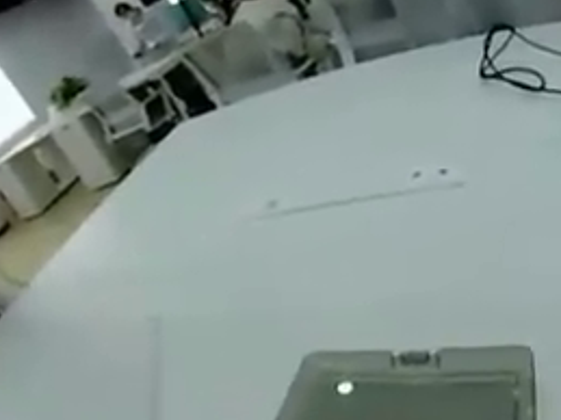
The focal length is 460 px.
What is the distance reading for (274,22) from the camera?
198.3cm

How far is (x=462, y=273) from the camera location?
372 millimetres

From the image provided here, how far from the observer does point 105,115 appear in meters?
3.652

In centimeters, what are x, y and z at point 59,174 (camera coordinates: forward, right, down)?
(465.8, -239.8, -46.3)

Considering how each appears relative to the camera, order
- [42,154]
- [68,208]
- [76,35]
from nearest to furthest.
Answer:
[68,208] → [42,154] → [76,35]

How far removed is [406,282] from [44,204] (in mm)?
4834

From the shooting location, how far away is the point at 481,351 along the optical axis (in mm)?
264

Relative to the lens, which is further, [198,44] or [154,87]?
[154,87]

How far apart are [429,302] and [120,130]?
3.663m

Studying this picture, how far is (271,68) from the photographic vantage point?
205.5 centimetres

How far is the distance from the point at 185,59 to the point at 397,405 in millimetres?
2138

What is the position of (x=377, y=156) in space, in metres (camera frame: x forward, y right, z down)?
(0.612, 0.134, -0.074)

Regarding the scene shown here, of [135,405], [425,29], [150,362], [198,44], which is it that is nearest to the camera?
[135,405]

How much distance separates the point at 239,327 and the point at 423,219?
0.712ft

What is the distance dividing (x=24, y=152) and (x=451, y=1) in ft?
15.110

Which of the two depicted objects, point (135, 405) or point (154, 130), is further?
point (154, 130)

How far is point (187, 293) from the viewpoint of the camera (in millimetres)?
512

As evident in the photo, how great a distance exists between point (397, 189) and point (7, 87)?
5774 millimetres

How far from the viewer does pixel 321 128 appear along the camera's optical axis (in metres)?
0.789

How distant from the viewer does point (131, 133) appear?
3.642 metres

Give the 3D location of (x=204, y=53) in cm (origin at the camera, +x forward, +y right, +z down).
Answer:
(210.8, -32.2, -76.3)

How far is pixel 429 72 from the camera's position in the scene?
831 millimetres

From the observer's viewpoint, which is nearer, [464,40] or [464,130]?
[464,130]
